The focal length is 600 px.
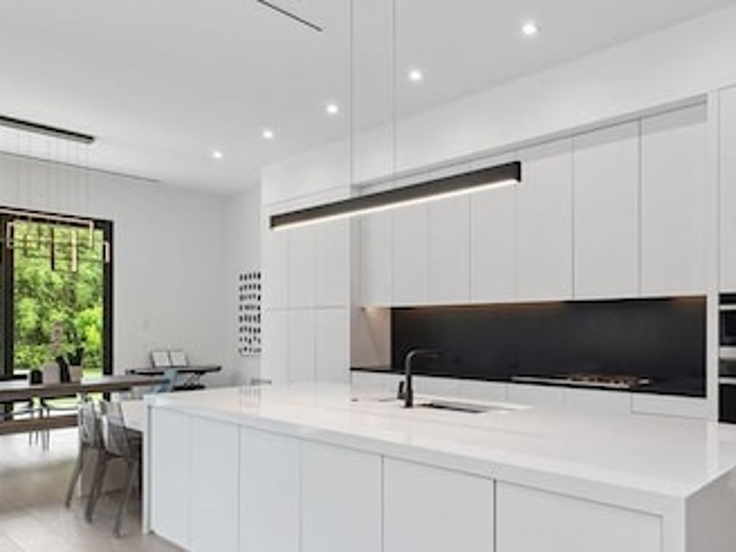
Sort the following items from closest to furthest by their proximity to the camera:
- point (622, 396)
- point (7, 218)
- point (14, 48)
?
point (622, 396), point (14, 48), point (7, 218)

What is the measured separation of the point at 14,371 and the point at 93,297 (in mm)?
1210

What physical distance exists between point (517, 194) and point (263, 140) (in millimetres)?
3006

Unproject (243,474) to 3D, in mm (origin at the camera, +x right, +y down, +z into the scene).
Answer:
(-546, 923, 2860)

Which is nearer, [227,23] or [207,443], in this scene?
[207,443]

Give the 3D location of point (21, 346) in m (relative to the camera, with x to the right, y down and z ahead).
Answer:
(-3.82, 0.86, 7.74)

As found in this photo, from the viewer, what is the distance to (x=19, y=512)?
428 cm

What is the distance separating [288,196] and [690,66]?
4581 millimetres

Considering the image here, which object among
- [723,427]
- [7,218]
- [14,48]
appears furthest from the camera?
[7,218]

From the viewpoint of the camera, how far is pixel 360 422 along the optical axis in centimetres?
246

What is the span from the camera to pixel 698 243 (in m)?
3.45

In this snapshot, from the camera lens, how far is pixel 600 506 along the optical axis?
1.38 m

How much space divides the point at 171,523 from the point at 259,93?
3365mm

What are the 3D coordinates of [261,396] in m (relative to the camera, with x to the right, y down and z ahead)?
(-0.57, 0.70, 3.57)

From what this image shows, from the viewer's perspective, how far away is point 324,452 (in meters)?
2.35

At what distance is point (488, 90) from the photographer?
489cm

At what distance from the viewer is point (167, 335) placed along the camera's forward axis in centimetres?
881

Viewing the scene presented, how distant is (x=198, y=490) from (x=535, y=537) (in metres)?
2.18

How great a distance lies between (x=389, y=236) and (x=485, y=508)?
4.28m

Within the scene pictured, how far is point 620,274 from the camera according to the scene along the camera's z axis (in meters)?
3.90

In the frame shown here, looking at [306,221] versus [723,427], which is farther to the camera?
[306,221]

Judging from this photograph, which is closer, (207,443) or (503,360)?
(207,443)

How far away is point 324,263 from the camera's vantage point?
644 cm
